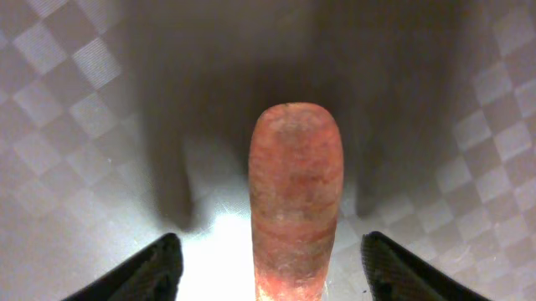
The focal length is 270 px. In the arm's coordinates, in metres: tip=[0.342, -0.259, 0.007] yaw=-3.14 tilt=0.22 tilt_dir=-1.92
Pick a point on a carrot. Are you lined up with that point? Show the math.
Carrot: pixel (295, 201)
Spot straight below the gripper: (267, 247)
Offset right in the image ≈ 0.006 m
Offset up in the image ≈ 0.025 m
Image right, in the arm's axes = (cos(yaw), sin(yaw)) = (cos(-3.14), sin(-3.14)) = (-1.000, -0.002)
Image up, in the arm's axes = (-sin(yaw), cos(yaw)) = (0.002, -1.000)
Move = offset right × image right + offset up × image up = 0.006 × (-1.000, -0.002) + 0.025 × (0.002, -1.000) = (-0.006, -0.025) m
New position = tip + move = (0.342, -0.259) + (-0.006, -0.025) = (0.336, -0.284) m
Distance to move = √((-0.006)² + (-0.025)²) = 0.026 m
Lined up (within 0.02 m)? 0.026 ≥ 0.02, so no
